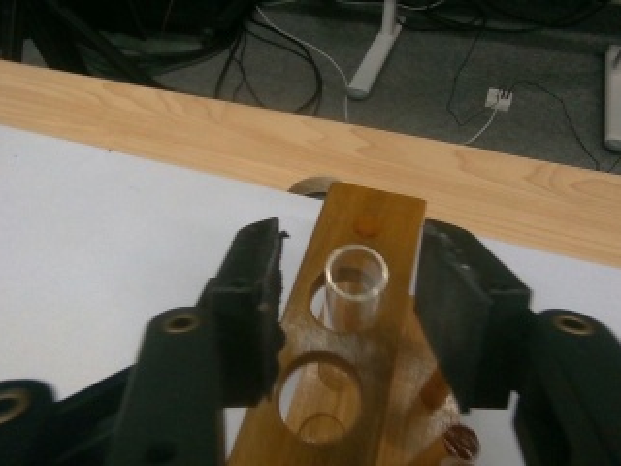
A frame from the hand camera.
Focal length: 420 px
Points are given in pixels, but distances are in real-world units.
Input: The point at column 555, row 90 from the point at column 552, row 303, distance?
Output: 1396mm
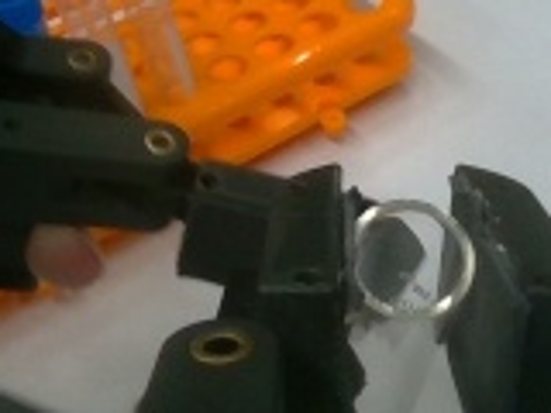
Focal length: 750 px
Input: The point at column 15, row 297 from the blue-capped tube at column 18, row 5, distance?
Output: 123mm
